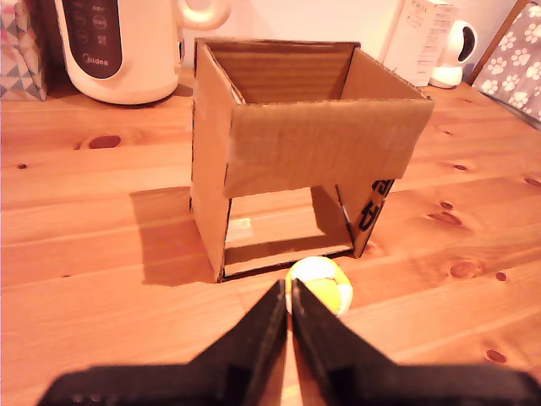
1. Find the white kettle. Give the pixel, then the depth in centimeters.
(114, 46), 46.5 cm
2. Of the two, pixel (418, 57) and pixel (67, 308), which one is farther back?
Pixel (418, 57).
